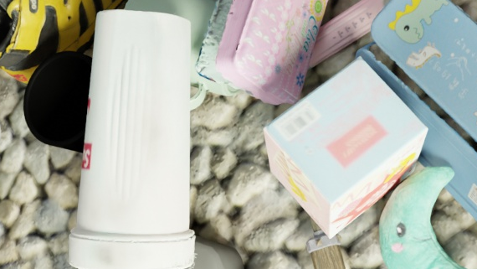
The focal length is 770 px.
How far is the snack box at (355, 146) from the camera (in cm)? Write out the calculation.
Edges: (287, 190), (398, 95)
Real span ≈ 11.1 cm
Span in pixels = sqrt((398 - 287)^2 + (190 - 95)^2) = 146 px
Depth = focal length * real span / span in pixels = 770 * 11.1 / 146 = 58.5 cm
